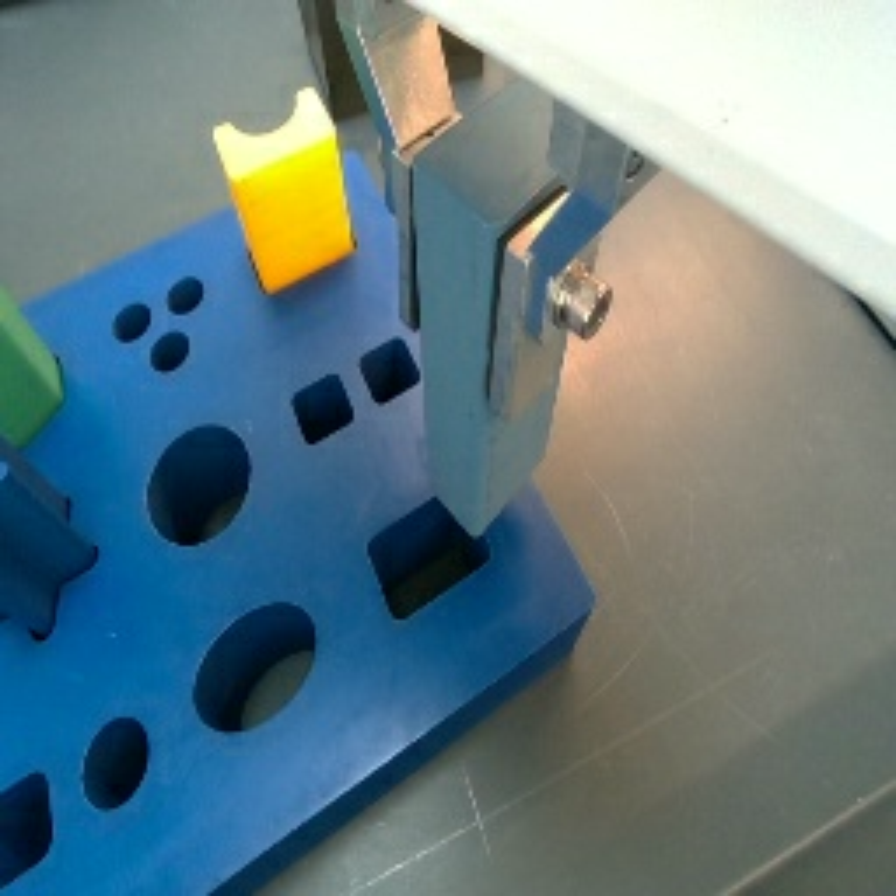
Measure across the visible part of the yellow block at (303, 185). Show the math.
Actual span ≈ 4.9 cm
Edge pixels: (235, 209), (341, 173)
Span in the image = √((341 − 235)² + (209 − 173)²) = 112 px
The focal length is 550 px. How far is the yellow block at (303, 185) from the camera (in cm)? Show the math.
Distance = focal length × actual span / span in the image = 550 × 4.9 / 112 = 24.1 cm
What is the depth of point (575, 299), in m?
0.113
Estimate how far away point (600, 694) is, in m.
0.240
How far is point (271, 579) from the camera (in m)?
0.211
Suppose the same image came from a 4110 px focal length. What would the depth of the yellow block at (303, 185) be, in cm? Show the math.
Distance = focal length × actual span / span in the image = 4110 × 4.9 / 112 = 179.8 cm
